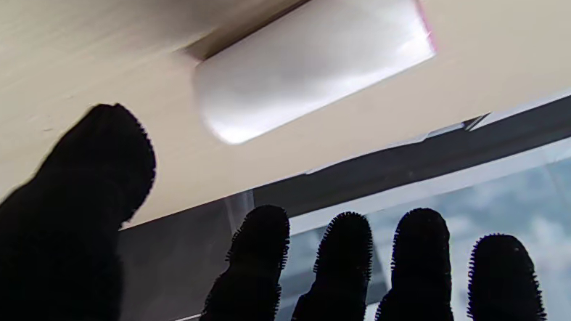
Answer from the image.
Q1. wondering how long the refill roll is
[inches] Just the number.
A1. 4

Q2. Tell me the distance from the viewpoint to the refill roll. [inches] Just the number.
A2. 6

